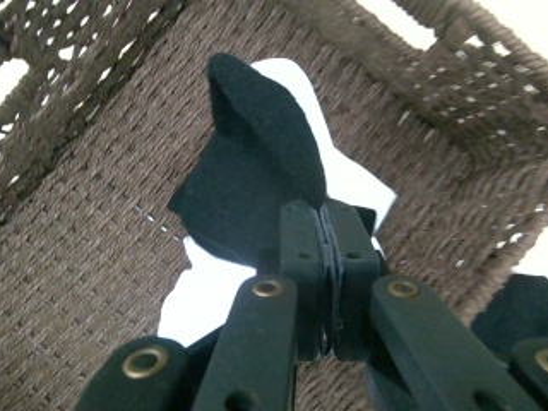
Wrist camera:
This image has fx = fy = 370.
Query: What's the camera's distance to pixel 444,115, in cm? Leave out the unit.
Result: 25.0
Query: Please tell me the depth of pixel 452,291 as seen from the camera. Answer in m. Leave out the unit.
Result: 0.185
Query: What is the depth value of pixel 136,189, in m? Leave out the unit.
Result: 0.275
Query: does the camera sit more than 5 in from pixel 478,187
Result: yes
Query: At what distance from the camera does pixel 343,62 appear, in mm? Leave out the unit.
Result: 275
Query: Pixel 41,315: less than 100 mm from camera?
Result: no
